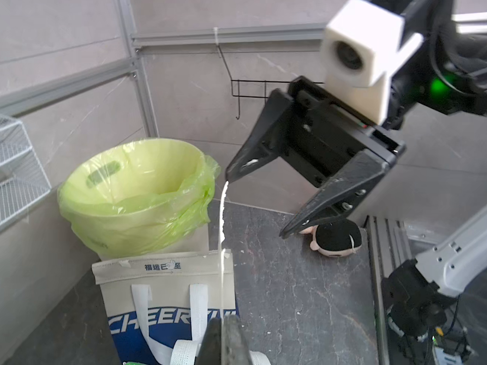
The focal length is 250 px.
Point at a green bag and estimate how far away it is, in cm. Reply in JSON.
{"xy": [136, 217], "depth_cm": 38.2}
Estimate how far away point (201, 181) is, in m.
0.44
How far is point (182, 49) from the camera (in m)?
0.71
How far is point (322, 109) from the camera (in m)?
0.20
